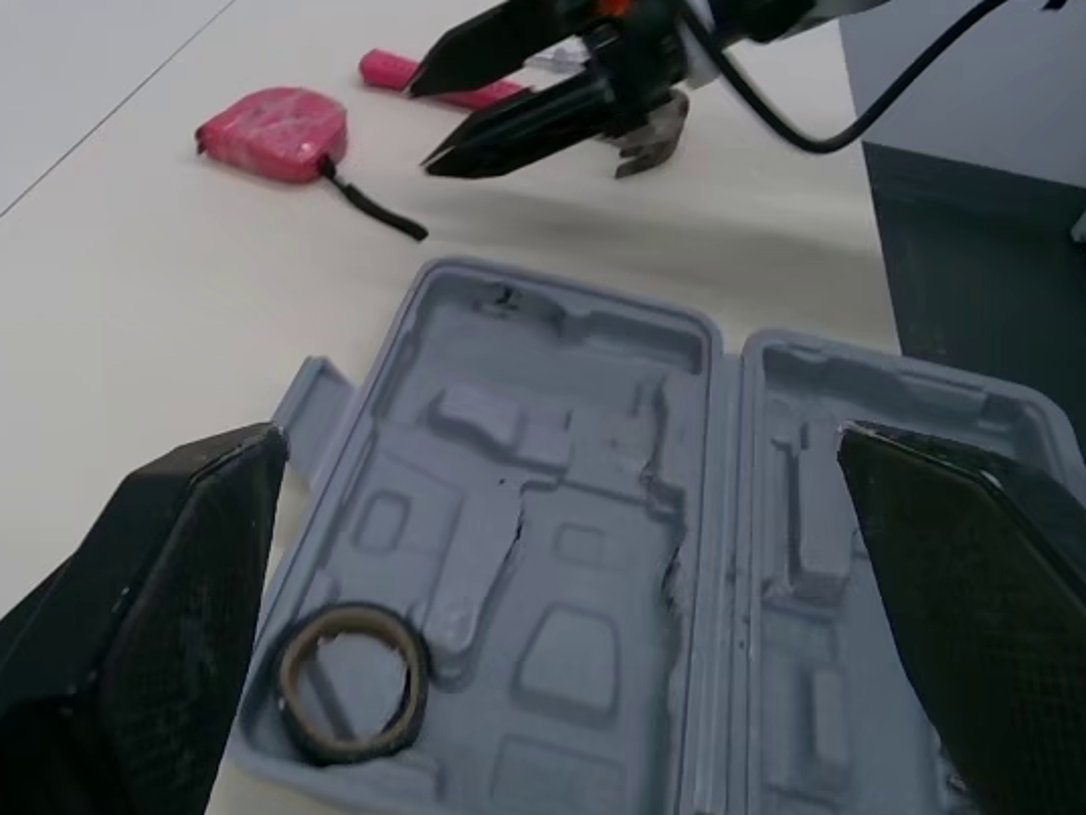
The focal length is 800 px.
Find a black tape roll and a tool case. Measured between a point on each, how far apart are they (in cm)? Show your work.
Black tape roll: at (375, 621), depth ≈ 22.0 cm
Tool case: at (599, 502), depth ≈ 26.6 cm
Gap in the image plane ≈ 7.2 cm
Depth gap = 26.6 − 22.0 = 4.6 cm
Distance = √(gap in the image plane² + depth gap²) = √(7.2² + 4.6²) = 8.5 cm
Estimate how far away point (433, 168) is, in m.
0.34
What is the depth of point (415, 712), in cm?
20.6
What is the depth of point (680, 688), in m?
0.21
